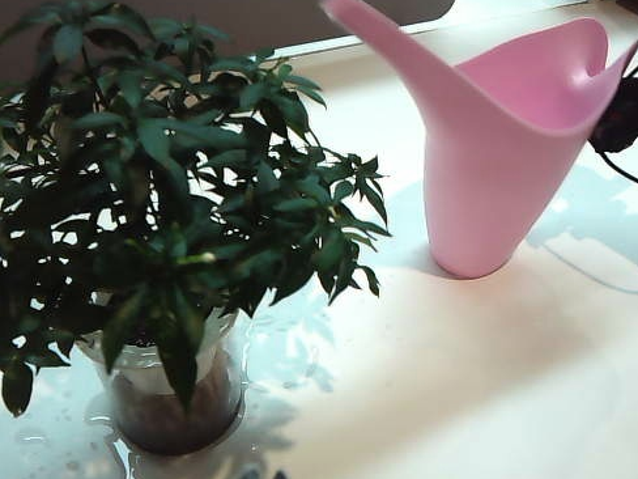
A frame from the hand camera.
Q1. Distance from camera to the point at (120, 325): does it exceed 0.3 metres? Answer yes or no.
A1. no

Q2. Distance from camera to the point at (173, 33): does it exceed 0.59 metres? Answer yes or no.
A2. no

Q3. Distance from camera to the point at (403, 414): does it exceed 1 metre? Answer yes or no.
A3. no

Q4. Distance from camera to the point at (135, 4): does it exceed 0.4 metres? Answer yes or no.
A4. yes

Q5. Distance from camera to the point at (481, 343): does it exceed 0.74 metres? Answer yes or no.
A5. no

